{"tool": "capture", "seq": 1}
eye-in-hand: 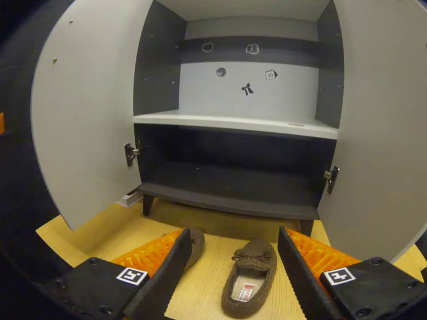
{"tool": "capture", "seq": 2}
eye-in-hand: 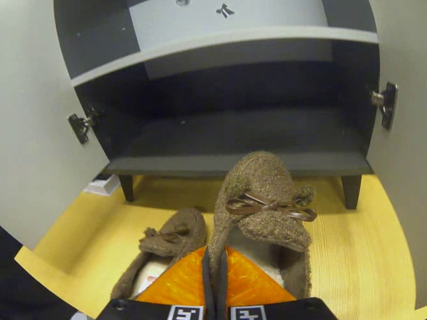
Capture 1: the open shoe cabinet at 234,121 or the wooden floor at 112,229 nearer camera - the open shoe cabinet
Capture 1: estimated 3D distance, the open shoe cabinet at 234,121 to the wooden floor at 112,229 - 42 cm
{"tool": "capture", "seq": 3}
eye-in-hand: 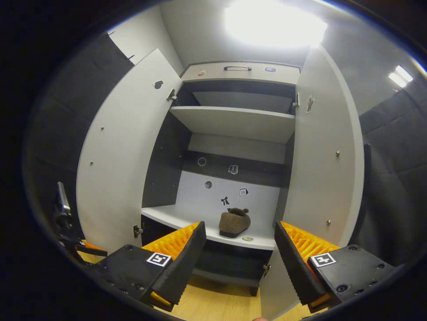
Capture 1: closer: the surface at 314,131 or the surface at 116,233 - the surface at 314,131
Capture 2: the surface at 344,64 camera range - 29 cm
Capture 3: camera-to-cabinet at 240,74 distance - 46 cm
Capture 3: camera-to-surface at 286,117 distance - 40 cm
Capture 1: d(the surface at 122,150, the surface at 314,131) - 40 cm
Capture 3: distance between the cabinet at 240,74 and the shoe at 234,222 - 60 cm
